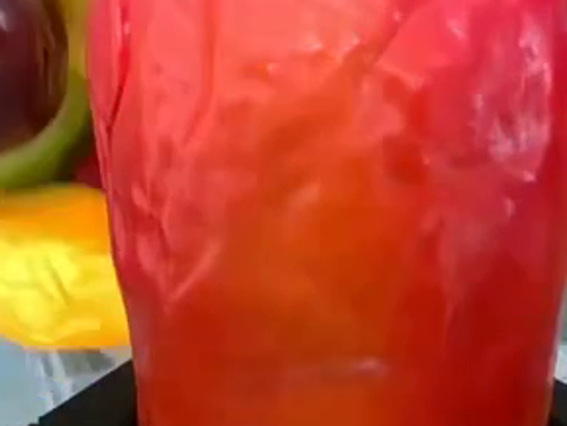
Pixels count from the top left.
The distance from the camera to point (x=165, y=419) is 69 millimetres.
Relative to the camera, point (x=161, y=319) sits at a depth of 68 millimetres.
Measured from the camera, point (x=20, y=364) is 323 millimetres away.
